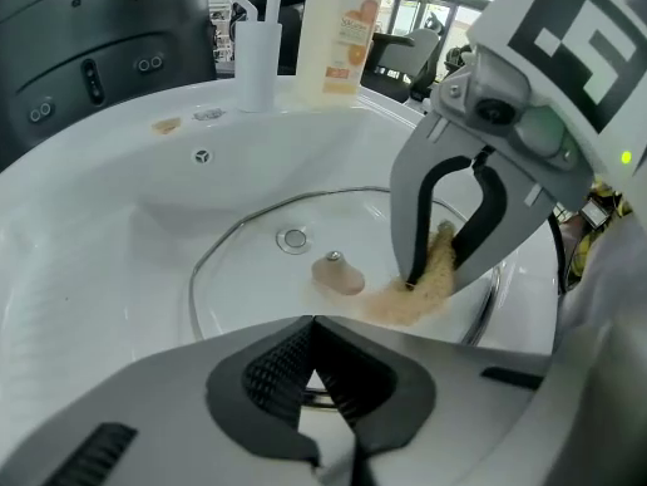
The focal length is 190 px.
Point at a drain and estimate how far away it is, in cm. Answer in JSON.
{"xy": [292, 240], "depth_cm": 30.4}
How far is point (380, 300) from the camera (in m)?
0.123
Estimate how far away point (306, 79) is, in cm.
25.0
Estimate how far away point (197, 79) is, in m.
0.334
